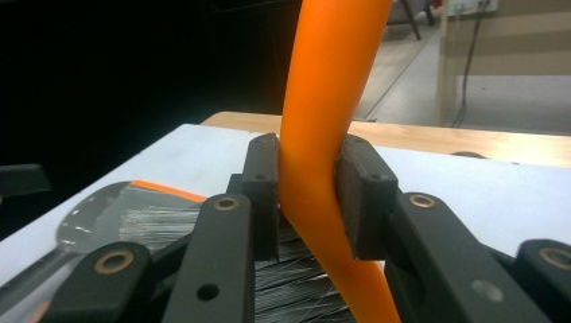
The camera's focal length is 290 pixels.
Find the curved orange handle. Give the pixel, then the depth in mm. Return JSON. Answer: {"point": [329, 135], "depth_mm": 88}
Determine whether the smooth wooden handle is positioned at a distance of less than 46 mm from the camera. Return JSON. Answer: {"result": null}
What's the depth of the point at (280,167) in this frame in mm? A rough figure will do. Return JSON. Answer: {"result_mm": 97}
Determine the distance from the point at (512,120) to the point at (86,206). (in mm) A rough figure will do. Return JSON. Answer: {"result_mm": 1731}
